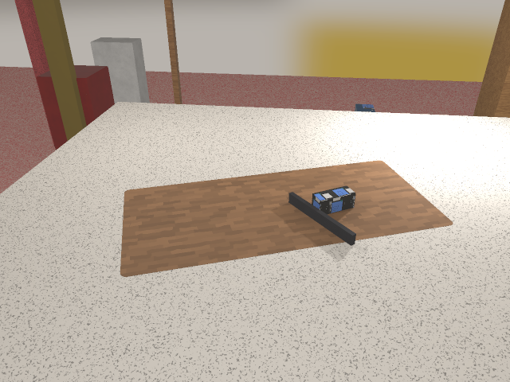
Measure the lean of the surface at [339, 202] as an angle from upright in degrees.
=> 0
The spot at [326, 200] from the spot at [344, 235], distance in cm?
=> 9.2
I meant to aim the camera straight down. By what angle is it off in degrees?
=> 59
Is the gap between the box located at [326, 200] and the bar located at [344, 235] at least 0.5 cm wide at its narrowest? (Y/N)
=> Y
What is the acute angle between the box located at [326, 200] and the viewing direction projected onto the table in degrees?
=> 67
